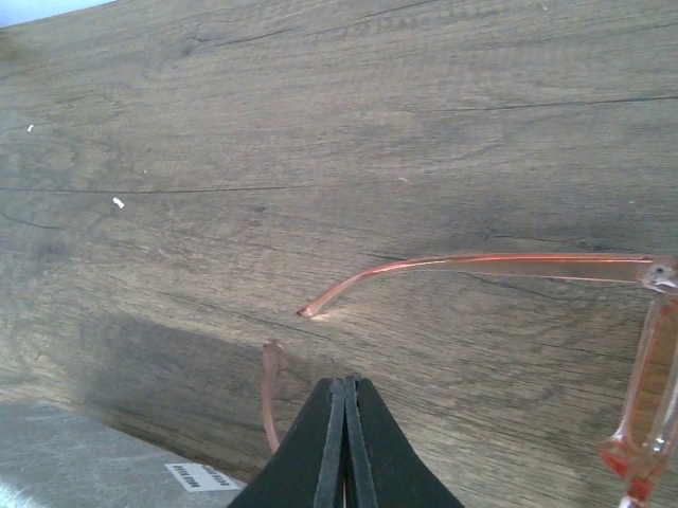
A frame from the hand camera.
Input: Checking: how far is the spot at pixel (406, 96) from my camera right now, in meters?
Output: I'd say 0.237 m.
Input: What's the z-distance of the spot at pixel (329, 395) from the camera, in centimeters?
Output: Its depth is about 8.3 cm.
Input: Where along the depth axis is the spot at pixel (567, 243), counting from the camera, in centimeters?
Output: Estimated at 17.2 cm.
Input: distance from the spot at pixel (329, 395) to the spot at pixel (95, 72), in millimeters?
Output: Best guess: 430 mm.
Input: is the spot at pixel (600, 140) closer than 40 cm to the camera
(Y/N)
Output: Y.
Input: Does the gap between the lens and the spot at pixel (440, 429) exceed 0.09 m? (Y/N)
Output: Y.
